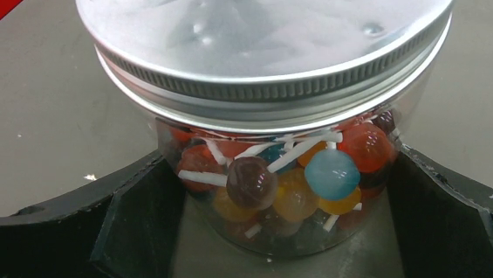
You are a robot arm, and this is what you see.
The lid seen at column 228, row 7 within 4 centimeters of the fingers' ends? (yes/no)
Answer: No
